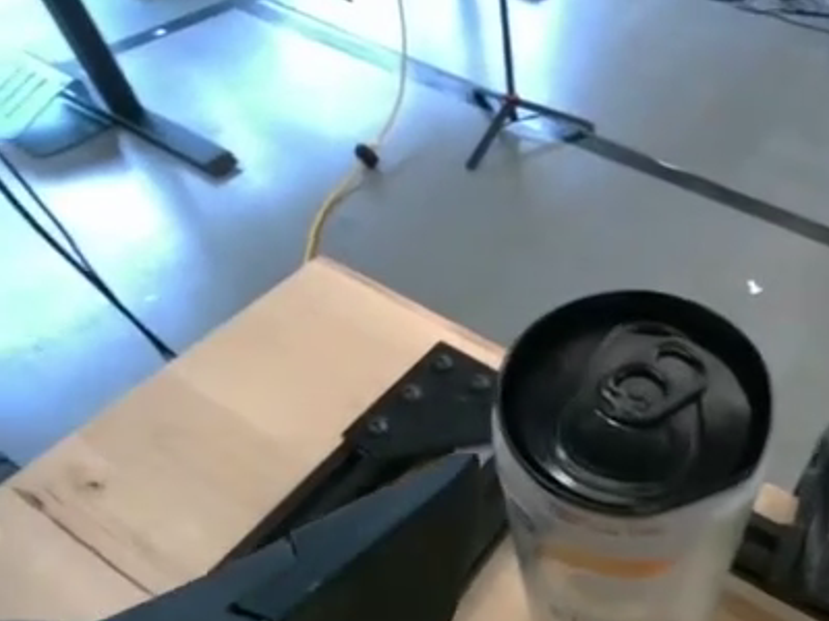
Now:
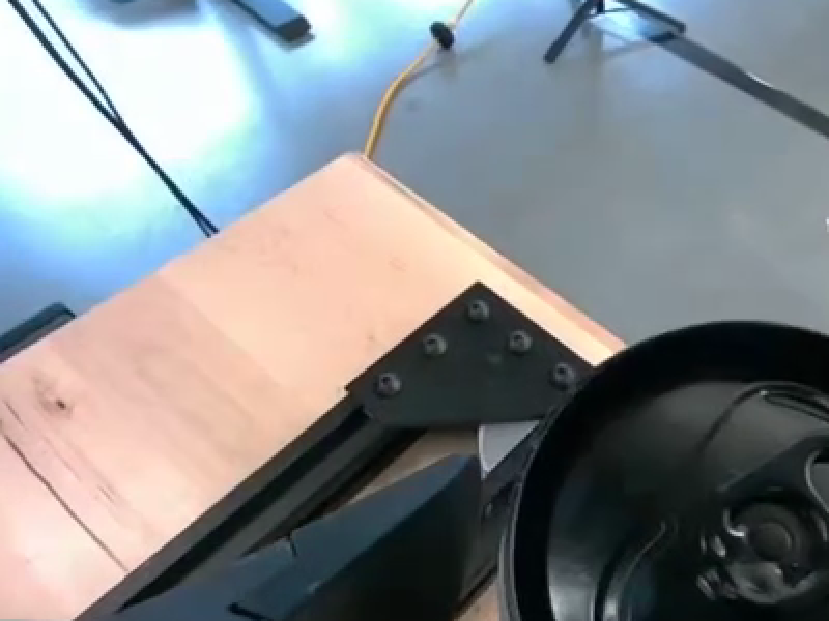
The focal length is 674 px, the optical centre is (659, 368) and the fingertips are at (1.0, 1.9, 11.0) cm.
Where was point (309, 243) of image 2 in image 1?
[294, 331]
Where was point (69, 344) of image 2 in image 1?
[95, 436]
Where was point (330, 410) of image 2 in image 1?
[330, 455]
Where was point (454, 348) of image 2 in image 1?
[427, 393]
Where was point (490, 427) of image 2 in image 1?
[464, 448]
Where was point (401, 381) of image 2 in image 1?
[387, 423]
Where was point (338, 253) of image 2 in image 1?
[321, 336]
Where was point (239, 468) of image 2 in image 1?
[254, 513]
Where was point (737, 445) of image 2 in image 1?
[614, 353]
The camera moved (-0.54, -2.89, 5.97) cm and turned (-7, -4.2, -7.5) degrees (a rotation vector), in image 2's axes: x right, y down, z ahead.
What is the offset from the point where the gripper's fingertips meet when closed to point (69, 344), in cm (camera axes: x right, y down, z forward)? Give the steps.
Match in image 1: (95, 436)
Lens distortion: small
With the camera's turn undone = (95, 436) rotated by (7, 4.2, 7.5) degrees = (175, 285)
Parallax in x = 175 - 69 = 106 px
Pixels from centre = 175 - 659 = -484 px
Depth = (focal length × move right - pixels from centre × move ahead) / parallax = (674 × (-0.54) - (-484) × 5.97) / 106 = (-363.96 - (-2889.48)) / 106 = 2525.52 / 106 = 23.8 cm
Right of the camera ≈ -21.1 cm
Down from the camera ≈ -0.8 cm
From the fingertips = (right, down, depth) - fingertips = (-21.1, -0.8, 23.8) - (1.0, 1.9, 11.0) = (-22.1, -2.7, 12.8) cm
Between the fingers? no
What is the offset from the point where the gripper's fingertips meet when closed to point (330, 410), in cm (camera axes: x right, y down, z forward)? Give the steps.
Match in image 1: (330, 455)
Lens distortion: small
With the camera's turn undone = (330, 455) rotated by (7, 4.2, 7.5) degrees = (388, 332)
Parallax in y = 332 - 410 = -78 px
Pixels from centre = 332 - 368 = -36 px
Depth = (focal length × move down - pixels from centre × move ahead) / parallax = (674 × (-2.89) - (-36) × 5.97) / (-78) = (-1947.86 - (-214.92)) / (-78) = -1732.94 / (-78) = 22.2 cm
Right of the camera = (x - centre x) × depth / focal length = (330 - 659) × 22.2 / 674 = -10.8 cm
Down from the camera = (y - centre y) × depth / focal length = (410 - 368) × 22.2 / 674 = 1.4 cm
From the fingertips = (right, down, depth) - fingertips = (-10.8, 1.4, 22.2) - (1.0, 1.9, 11.0) = (-11.8, -0.5, 11.2) cm
Between the fingers? no
